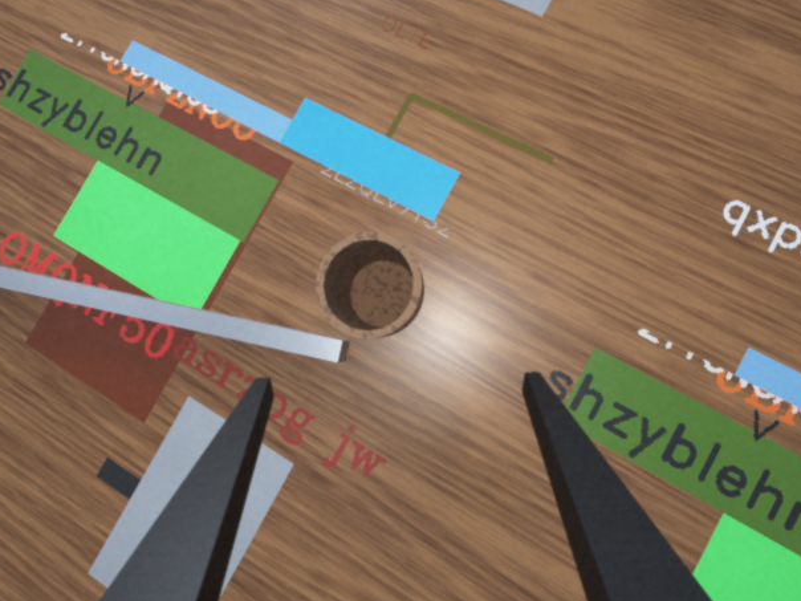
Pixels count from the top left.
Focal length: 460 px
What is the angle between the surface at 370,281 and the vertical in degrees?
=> 90°
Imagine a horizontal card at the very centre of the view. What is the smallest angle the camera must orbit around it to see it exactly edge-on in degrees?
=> 81°
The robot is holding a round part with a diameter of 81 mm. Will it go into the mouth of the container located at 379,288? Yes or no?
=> No
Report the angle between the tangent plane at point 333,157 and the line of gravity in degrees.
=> 90°
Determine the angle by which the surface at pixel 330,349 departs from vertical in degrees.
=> 90°
